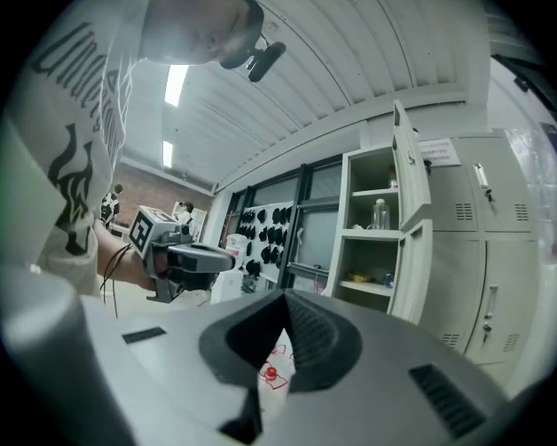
Operator: Can you tell how far the spot at pixel (310, 225) is from the camera? Roughly is fine.
Robot: ~1.7 m
Operator: Quick check: how far is the spot at pixel (310, 225) from the spot at pixel (261, 212)? Roughly is fine.
Robot: ~1.1 m
Operator: Which one is closer to the lens, the spot at pixel (208, 240) or the spot at pixel (247, 257), in this image?
Robot: The spot at pixel (247, 257)
Operator: Estimate the true distance between the spot at pixel (385, 117) and the spot at pixel (247, 257). Roughly is fine.
Robot: ~2.9 m
Operator: Work out which of the spot at pixel (385, 117) and the spot at pixel (261, 212) is closer to the camera.
Robot: The spot at pixel (385, 117)
Operator: farther from camera: the spot at pixel (241, 127) than the spot at pixel (241, 202)? Answer yes or no.
Robot: No
Operator: What is the true 3D distance from the spot at pixel (241, 202) to the spot at pixel (208, 240)? Roughly is fine.
Robot: ~1.5 m
